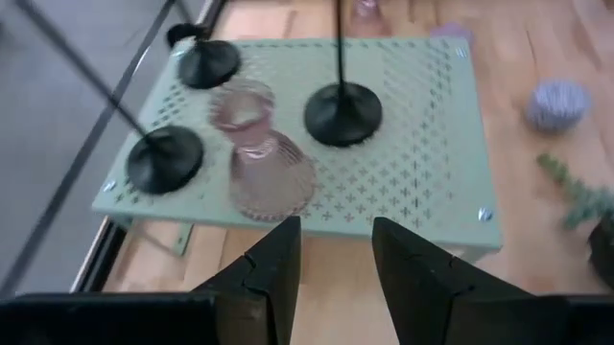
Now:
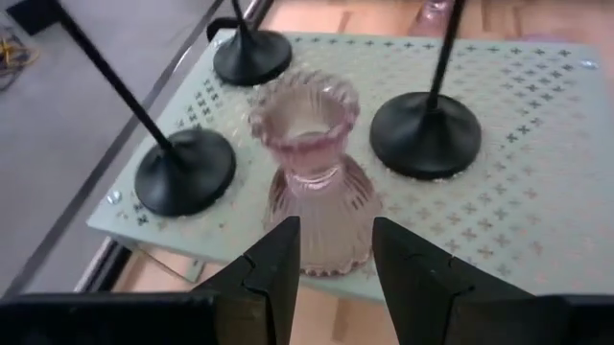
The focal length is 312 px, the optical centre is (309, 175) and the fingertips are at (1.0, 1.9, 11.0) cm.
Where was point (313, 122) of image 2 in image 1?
[251, 113]
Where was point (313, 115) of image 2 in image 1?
[250, 109]
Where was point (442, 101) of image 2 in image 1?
[350, 89]
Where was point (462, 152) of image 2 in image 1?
[368, 125]
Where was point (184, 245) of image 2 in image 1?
[171, 214]
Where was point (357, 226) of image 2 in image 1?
[291, 181]
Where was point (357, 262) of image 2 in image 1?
[296, 207]
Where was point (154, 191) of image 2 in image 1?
[143, 176]
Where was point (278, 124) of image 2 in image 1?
[229, 117]
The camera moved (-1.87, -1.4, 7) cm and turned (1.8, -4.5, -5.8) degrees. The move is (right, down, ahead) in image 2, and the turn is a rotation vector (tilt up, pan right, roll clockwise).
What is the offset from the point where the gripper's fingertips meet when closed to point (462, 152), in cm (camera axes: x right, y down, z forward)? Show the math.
In image 1: (368, 125)
Lens distortion: small
Without the rotation = (368, 125) rotated by (-1.8, 4.5, 5.8) degrees = (398, 142)
Shift in x = 398 − 462 = -64 px
Pixels from centre = 398 − 309 = 89 px
Depth = (focal length × move right − pixels from centre × move ahead) ÷ shift = (312 × (-1.87) − 89 × 7) ÷ (-64) = (-583.44 − 623) ÷ (-64) = -1206.44 ÷ (-64) = 18.9 cm
Right of the camera = (x − centre x) × depth ÷ focal length = (462 − 309) × 18.9 ÷ 312 = 9.3 cm
Down from the camera = (y − centre y) × depth ÷ focal length = (152 − 175) × 18.9 ÷ 312 = -1.4 cm
From the fingertips = (right, down, depth) − fingertips = (9.3, -1.4, 18.9) − (1.0, 1.9, 11.0) = (8.3, -3.3, 7.9) cm
If I closed now, would that point be between the fingertips? no
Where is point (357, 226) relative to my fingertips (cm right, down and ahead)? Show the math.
In image 1: (291, 181)
Lens distortion: small
Without the rotation = (291, 181) rotated by (-1.8, 4.5, 5.8) degrees = (314, 190)
Shift in x = 314 − 357 = -43 px
Pixels from centre = 314 − 309 = 5 px
Depth = (focal length × move right − pixels from centre × move ahead) ÷ shift = (312 × (-1.87) − 5 × 7) ÷ (-43) = (-583.44 − 35) ÷ (-43) = -618.44 ÷ (-43) = 14.4 cm
Right of the camera = (x − centre x) × depth ÷ focal length = (357 − 309) × 14.4 ÷ 312 = 2.2 cm
Down from the camera = (y − centre y) × depth ÷ focal length = (226 − 175) × 14.4 ÷ 312 = 2.4 cm
From the fingertips = (right, down, depth) − fingertips = (2.2, 2.4, 14.4) − (1.0, 1.9, 11.0) = (1.2, 0.5, 3.4) cm
If I closed now, would that point be between the fingertips? no
